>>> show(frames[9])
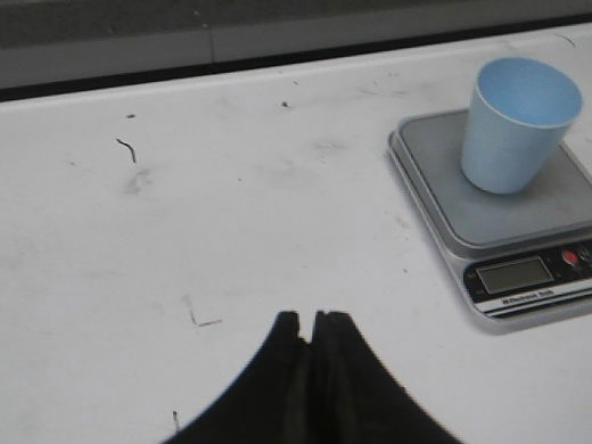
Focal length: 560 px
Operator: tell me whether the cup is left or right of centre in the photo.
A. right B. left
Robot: A. right
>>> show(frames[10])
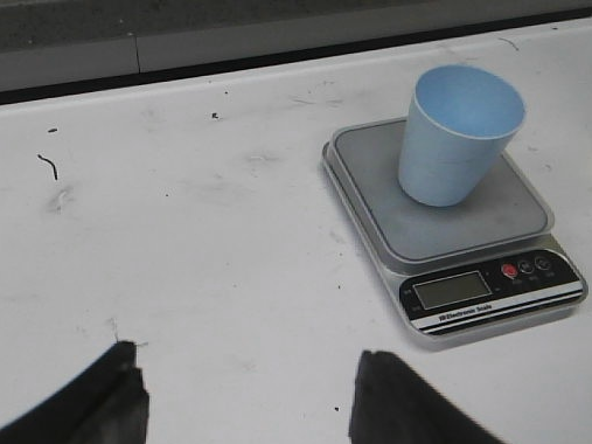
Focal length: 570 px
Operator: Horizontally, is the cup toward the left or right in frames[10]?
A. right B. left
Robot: A. right
